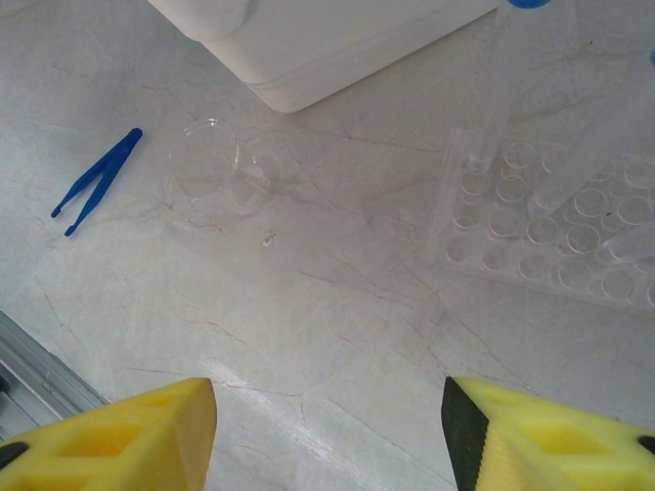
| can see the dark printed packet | false |
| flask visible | true |
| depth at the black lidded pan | not in the image |
